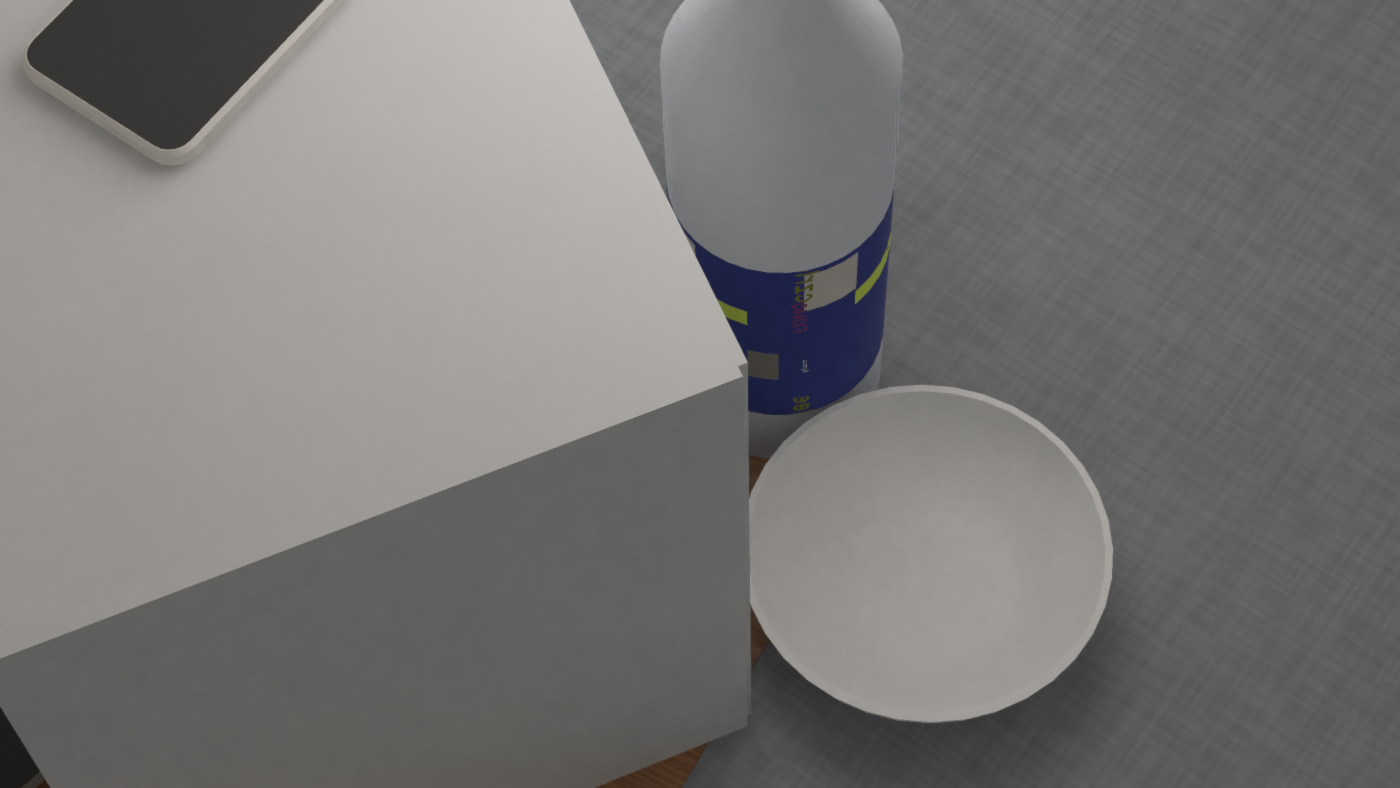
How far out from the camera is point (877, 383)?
4.037 ft

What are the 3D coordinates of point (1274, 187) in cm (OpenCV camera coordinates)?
(25.7, -9.2, 128.4)

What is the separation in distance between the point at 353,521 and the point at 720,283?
26.4 cm

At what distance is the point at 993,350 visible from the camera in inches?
49.11

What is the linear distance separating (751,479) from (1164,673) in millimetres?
191

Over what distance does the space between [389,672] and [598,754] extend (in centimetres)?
16.3

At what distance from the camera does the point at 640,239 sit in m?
0.93

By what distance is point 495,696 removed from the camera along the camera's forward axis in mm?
1038

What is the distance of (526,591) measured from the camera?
3.195 ft

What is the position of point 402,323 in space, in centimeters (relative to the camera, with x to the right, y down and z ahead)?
(-9.5, -2.3, 91.7)

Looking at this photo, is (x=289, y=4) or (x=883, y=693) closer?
(x=289, y=4)

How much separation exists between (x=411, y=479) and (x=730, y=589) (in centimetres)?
18.8

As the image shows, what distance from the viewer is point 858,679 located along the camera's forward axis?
1.16 meters

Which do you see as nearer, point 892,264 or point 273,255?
point 273,255

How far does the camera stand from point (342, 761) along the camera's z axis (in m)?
1.03

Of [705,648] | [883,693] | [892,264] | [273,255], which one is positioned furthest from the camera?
[892,264]

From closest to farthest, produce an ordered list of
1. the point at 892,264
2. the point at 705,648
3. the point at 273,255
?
the point at 273,255
the point at 705,648
the point at 892,264

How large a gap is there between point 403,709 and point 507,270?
18.1 cm

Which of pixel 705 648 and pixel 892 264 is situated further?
pixel 892 264

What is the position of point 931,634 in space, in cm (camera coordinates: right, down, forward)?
(9.5, 9.9, 117.9)

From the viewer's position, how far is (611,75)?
1.32m

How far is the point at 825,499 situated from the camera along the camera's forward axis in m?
1.20

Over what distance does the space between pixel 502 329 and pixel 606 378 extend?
0.04 m
